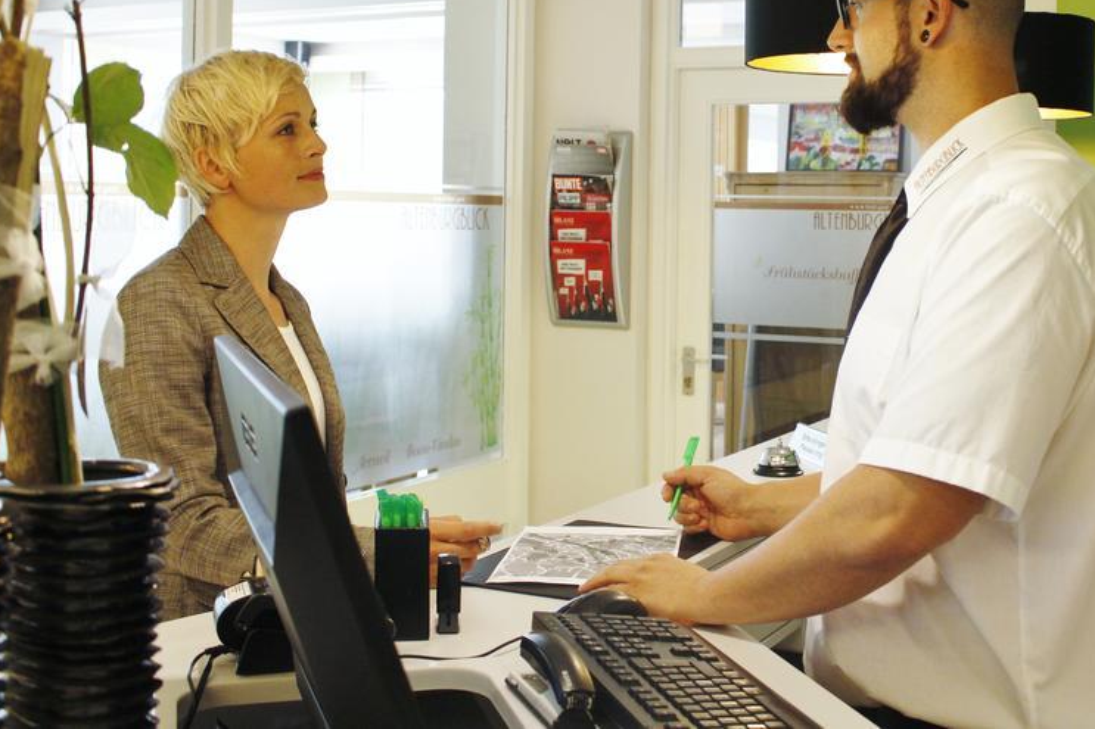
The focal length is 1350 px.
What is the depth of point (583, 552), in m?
2.11
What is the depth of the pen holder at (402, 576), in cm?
164.1
